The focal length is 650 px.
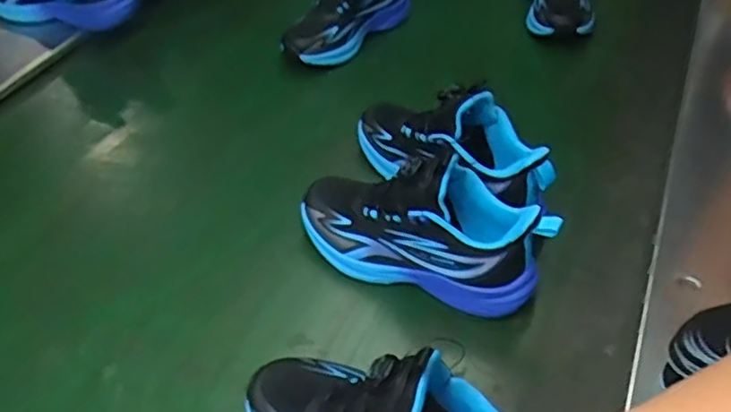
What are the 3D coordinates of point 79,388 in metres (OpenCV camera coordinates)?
(-0.241, 0.154, 0.548)

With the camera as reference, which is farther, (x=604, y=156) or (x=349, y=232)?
(x=604, y=156)

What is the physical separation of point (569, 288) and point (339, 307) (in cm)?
22.0

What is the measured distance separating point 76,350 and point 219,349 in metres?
0.125

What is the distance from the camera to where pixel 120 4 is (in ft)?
3.150

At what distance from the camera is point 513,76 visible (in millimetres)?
928

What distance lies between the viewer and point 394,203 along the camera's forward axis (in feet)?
1.919

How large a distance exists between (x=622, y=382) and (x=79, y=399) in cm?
45.4

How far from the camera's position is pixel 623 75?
945 mm

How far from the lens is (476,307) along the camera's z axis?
0.582m

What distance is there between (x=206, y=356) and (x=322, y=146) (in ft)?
1.004

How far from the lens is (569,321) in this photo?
23.54 inches

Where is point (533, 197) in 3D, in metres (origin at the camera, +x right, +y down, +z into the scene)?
(0.160, -0.008, 0.618)

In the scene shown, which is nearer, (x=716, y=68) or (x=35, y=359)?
(x=35, y=359)

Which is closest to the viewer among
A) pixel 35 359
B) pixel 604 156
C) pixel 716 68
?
pixel 35 359

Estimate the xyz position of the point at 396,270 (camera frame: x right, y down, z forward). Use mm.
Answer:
(29, 59, 600)

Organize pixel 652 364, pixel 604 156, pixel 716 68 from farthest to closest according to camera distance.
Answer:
pixel 716 68
pixel 604 156
pixel 652 364

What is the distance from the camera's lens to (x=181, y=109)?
0.884m

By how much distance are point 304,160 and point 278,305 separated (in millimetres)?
208

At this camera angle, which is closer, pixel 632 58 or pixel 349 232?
pixel 349 232

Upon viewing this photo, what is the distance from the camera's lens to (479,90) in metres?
0.619

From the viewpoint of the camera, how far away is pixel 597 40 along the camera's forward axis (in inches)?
37.80

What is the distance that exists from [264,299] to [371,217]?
0.134 m
